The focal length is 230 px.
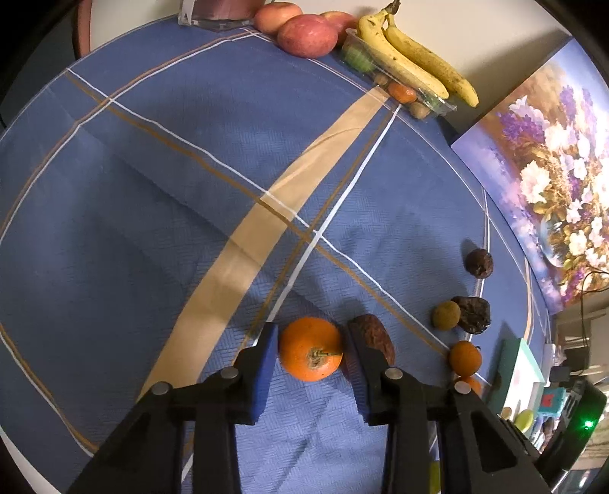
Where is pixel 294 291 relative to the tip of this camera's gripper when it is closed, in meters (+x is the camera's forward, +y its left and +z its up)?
(0.011, 0.008, 0.020)

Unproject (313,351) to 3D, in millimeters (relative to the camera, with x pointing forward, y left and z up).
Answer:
(110, -3, -42)

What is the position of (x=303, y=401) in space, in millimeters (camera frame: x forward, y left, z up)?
(128, 3, -84)

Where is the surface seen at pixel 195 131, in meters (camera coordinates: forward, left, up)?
(0.139, 0.085, 0.102)

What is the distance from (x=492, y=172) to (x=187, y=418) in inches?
18.13

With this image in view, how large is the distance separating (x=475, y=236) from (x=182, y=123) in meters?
0.337

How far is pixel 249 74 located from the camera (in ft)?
0.565

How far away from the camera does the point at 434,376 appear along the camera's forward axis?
0.171 meters

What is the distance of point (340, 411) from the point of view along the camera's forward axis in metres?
0.135

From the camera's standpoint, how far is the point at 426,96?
0.745ft

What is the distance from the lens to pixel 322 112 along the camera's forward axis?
0.189 metres

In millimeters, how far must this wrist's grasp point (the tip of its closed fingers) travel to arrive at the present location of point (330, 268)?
44

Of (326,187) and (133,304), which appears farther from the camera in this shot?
(326,187)

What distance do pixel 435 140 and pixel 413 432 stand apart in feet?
1.162

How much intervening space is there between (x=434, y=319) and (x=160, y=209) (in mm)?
224

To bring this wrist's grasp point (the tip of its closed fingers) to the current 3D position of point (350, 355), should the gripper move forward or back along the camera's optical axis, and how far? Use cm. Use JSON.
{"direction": "back", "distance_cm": 2.9}

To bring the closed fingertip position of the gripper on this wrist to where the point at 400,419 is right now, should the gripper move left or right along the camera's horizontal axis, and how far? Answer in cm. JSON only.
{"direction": "right", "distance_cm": 2.7}

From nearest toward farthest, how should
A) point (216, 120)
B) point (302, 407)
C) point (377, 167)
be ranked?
point (302, 407) < point (216, 120) < point (377, 167)

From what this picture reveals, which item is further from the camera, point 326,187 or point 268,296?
point 326,187

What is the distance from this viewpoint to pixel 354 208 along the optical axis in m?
0.173

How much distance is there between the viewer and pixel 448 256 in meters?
0.208

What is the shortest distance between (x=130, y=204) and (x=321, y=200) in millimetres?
133

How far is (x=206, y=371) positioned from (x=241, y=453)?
2.33 inches

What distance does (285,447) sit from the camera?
0.116 metres

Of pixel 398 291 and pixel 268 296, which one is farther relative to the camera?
pixel 398 291

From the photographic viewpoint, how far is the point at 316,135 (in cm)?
17.8

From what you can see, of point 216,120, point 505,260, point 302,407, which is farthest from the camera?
point 505,260
